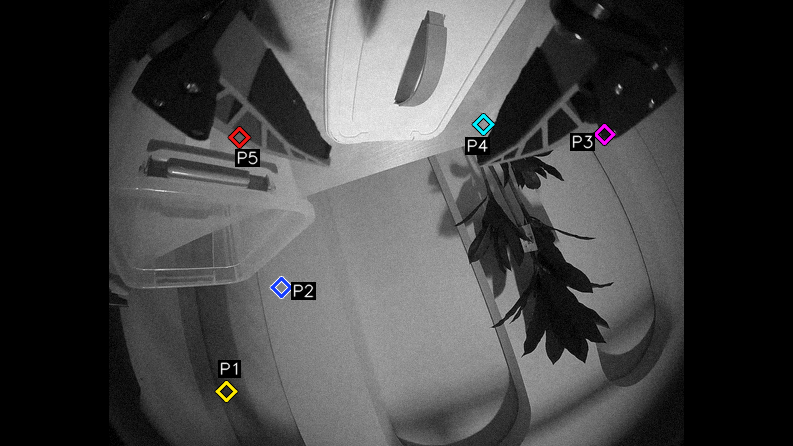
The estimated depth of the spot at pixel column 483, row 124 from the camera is forty-three centimetres.
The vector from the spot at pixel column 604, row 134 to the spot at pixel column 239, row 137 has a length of eleven centimetres.
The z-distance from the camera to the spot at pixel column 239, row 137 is seven centimetres.
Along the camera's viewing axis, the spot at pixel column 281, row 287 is one hundred twenty-five centimetres out.
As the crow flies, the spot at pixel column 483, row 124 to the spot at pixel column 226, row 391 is two hundred twenty-six centimetres.
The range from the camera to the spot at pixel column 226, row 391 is one hundred twenty-eight centimetres.
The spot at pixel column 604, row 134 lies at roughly five centimetres from the camera.
